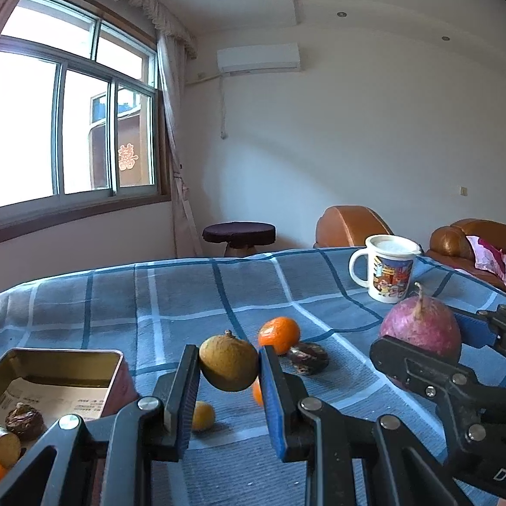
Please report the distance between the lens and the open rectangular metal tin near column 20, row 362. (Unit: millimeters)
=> 219 mm
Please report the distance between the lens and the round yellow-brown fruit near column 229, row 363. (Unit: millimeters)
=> 105 mm
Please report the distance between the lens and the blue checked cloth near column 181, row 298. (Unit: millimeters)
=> 393 mm
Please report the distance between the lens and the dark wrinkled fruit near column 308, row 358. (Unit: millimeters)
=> 243 mm
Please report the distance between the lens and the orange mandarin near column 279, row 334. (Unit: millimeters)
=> 275 mm
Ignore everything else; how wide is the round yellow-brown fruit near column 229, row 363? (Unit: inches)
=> 1.0 in
